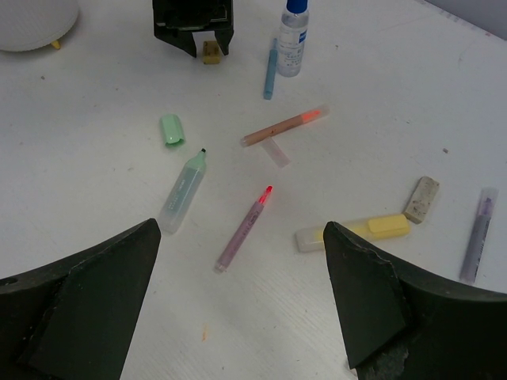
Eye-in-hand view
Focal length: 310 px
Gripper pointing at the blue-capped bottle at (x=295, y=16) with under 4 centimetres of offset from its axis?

No

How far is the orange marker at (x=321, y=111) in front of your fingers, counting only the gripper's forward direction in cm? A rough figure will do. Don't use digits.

Twenty-five centimetres

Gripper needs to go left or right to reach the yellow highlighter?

Right

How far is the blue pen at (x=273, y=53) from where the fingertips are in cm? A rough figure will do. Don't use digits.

Thirty-five centimetres

